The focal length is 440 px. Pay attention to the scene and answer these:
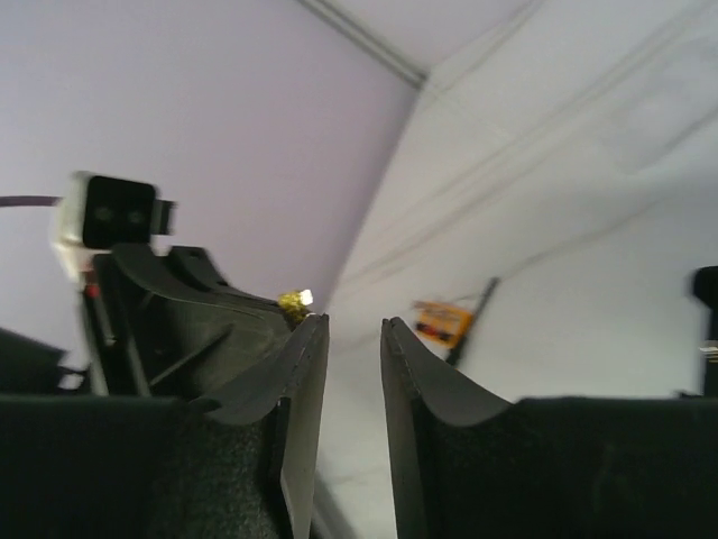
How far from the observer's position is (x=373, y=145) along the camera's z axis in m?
0.849

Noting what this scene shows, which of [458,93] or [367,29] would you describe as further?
[367,29]

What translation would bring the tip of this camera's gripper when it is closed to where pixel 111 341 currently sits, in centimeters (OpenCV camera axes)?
(-10.9, 1.4, 5.1)

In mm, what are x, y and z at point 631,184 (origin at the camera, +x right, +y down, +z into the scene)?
(211, -69, 343)

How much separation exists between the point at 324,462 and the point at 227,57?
0.651 m

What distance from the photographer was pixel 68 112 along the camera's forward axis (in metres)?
0.652

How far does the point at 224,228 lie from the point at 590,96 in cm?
57.0

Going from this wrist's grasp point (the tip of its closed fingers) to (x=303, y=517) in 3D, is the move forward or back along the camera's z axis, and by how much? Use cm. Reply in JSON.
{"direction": "back", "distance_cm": 5.6}

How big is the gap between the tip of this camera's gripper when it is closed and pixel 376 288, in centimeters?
51.3

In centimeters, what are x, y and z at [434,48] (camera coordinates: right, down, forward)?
(13.4, -41.4, 81.3)

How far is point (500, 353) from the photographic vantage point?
38.8 cm

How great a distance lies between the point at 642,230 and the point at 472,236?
198 millimetres

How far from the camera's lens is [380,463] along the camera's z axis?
47.0 cm

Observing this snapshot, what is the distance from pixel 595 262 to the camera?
0.342 meters

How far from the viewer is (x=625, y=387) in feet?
0.925

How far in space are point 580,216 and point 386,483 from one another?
1.044 ft

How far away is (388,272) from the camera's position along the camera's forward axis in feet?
2.118

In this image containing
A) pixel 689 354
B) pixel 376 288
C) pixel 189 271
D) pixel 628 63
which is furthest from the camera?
pixel 376 288

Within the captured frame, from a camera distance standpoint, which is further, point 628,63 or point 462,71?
point 462,71

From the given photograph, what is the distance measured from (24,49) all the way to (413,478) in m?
0.818

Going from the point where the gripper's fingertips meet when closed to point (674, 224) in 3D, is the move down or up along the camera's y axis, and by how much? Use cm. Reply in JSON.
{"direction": "up", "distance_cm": 5.1}

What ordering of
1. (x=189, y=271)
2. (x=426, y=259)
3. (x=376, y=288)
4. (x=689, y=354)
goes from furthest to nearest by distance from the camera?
(x=376, y=288) → (x=426, y=259) → (x=689, y=354) → (x=189, y=271)

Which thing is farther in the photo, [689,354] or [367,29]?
[367,29]

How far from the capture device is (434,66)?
84.4 cm

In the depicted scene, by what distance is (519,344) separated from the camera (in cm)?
37.4

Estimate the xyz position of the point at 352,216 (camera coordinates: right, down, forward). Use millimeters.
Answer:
(-18, -106, 839)

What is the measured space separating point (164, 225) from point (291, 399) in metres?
0.232
